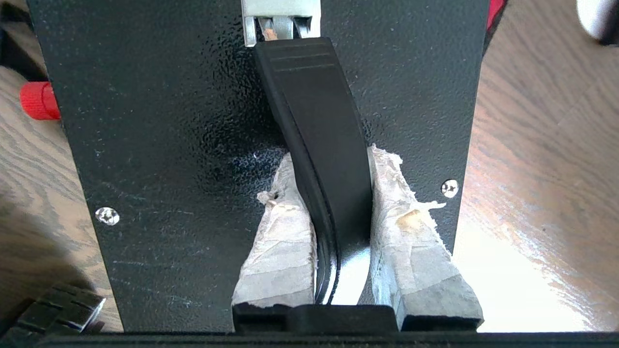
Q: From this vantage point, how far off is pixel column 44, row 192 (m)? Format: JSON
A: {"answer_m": 0.355}
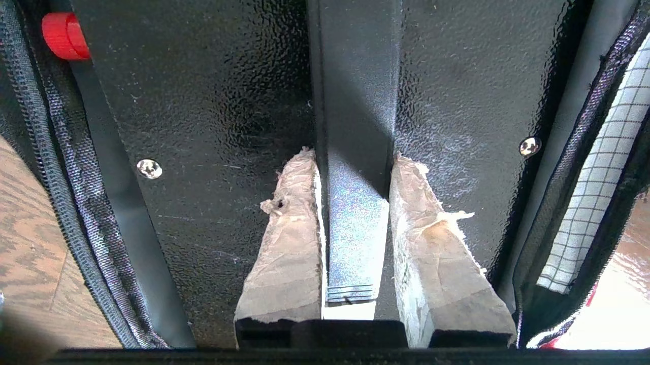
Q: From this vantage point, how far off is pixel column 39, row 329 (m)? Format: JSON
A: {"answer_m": 0.356}
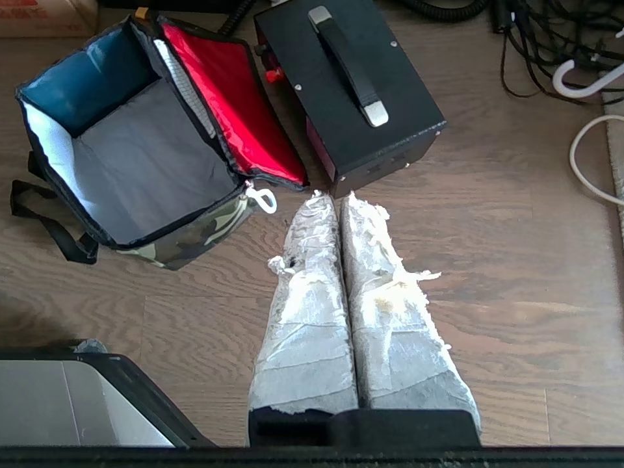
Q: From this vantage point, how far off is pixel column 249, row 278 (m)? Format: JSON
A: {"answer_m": 0.667}
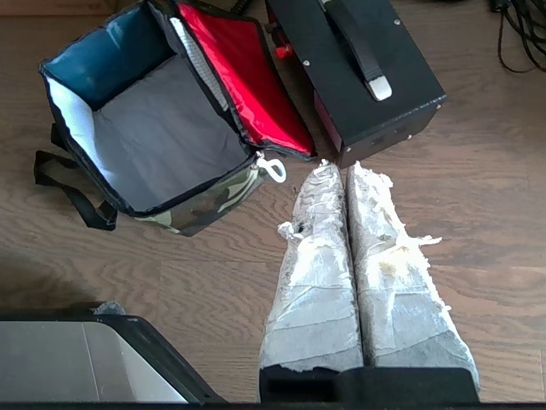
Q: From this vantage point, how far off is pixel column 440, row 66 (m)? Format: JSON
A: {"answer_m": 0.703}
